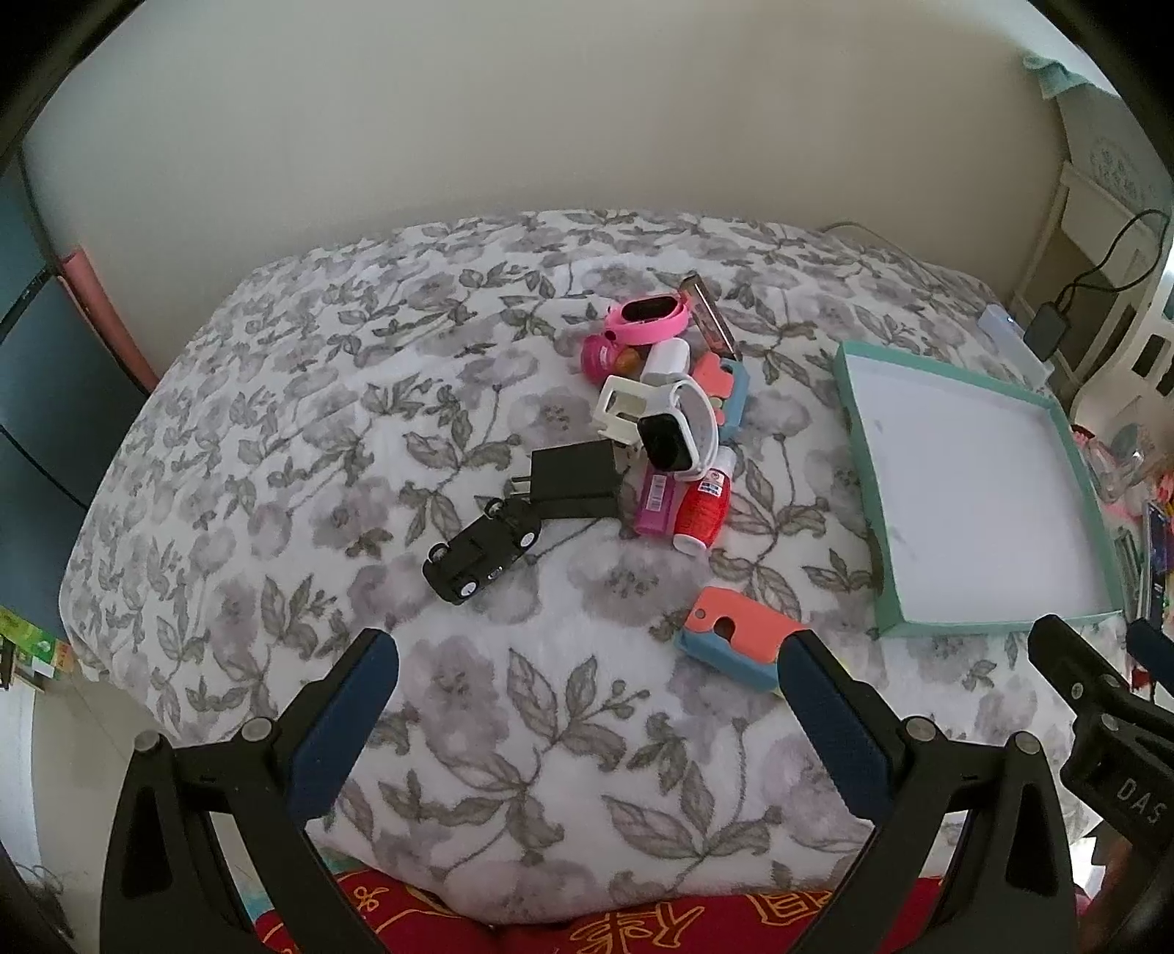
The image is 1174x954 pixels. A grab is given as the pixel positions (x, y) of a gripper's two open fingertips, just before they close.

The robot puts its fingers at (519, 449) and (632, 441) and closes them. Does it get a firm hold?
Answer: No

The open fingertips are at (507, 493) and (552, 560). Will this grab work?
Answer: Yes

